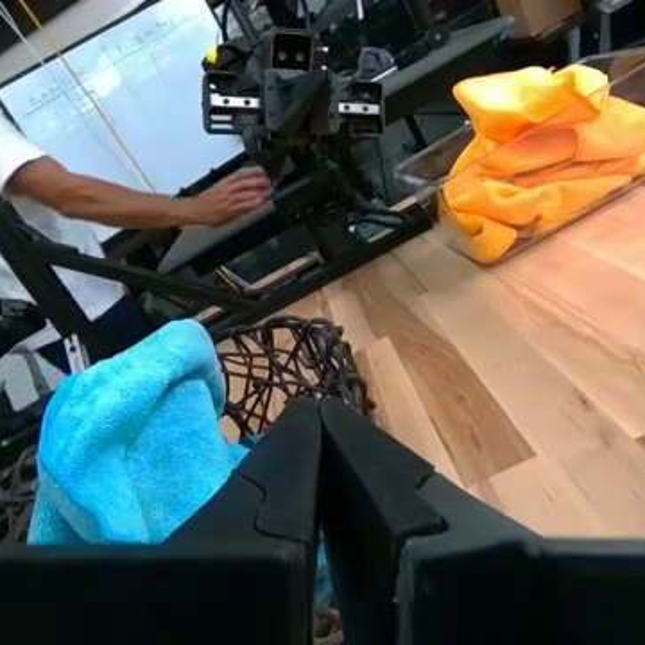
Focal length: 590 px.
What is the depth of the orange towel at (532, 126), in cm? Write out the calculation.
True size ≈ 15.2 cm
Edges: (503, 73), (579, 213)
Apparent size = sqrt((579 - 503)^2 + (213 - 73)^2) = 159 px
Depth = focal length * true size / apparent size = 590 * 15.2 / 159 = 56.4 cm
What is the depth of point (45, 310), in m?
0.768
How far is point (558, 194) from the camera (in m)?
0.531
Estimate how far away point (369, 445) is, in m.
0.083
